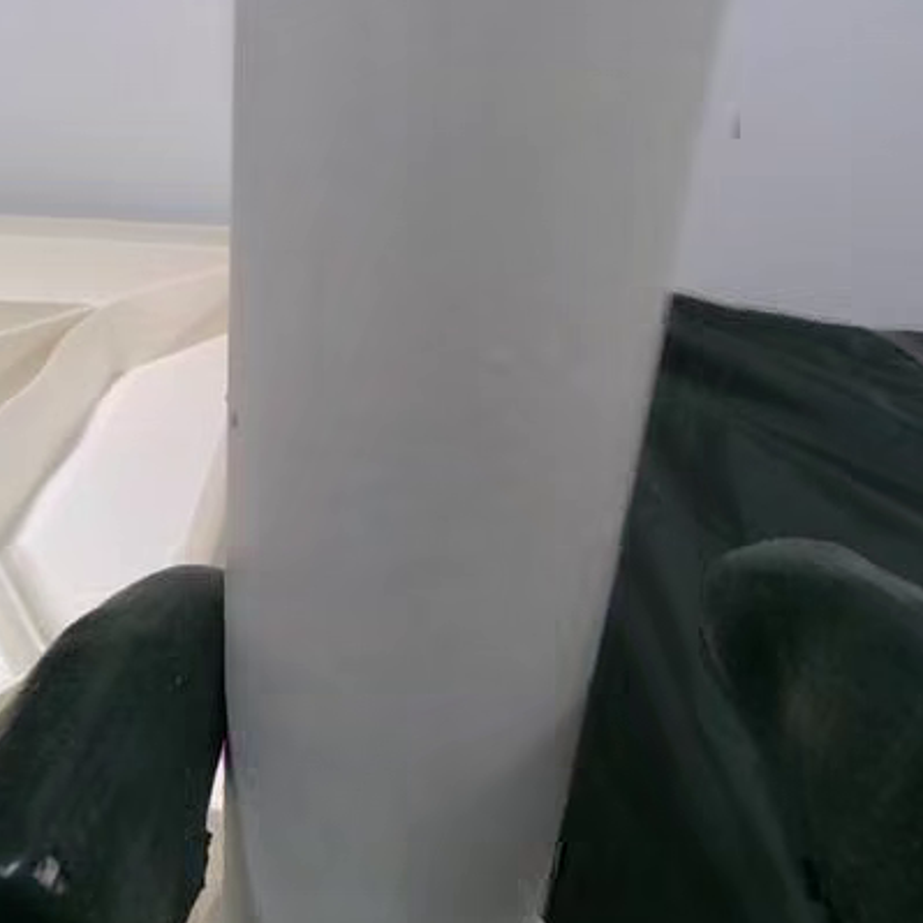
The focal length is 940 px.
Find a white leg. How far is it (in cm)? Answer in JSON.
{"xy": [466, 128], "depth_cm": 5.8}
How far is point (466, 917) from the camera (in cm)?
8.3
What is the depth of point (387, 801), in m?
0.077
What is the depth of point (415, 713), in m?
0.074
